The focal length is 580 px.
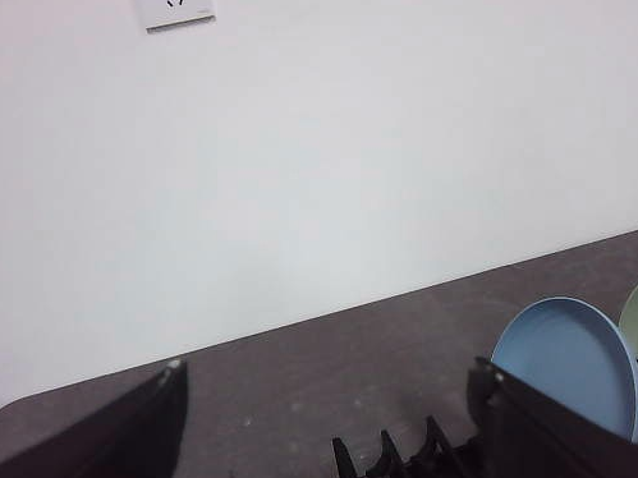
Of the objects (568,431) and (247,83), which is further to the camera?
(247,83)

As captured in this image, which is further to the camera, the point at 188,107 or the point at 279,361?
the point at 279,361

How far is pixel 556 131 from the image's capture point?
36.47 inches

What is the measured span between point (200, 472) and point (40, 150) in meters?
0.46

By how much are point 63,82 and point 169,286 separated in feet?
1.02

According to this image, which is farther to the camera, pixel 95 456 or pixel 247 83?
pixel 247 83

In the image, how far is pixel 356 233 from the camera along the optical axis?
912 millimetres

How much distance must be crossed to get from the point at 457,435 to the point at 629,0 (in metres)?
0.69

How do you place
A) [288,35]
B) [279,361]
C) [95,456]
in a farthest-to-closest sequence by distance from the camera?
1. [279,361]
2. [288,35]
3. [95,456]

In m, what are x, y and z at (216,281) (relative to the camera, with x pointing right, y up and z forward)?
(-0.156, -0.066, 0.887)

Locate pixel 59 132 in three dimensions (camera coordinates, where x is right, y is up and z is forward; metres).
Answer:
(-0.337, 0.138, 0.770)

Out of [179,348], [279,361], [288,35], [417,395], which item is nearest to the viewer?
[417,395]

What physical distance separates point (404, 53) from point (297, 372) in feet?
1.57

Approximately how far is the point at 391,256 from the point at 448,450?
1.369 ft

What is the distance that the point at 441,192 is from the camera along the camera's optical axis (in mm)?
920

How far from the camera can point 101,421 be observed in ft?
0.33

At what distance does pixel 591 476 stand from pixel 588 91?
95.4 centimetres

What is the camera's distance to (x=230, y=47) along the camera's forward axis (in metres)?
0.78

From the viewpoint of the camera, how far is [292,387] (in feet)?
2.58

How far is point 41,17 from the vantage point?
2.374 feet

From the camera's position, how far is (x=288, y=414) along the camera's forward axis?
2.432 ft

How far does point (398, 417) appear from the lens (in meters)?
0.71

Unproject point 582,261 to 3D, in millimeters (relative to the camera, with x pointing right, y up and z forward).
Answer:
(431, -37, 946)
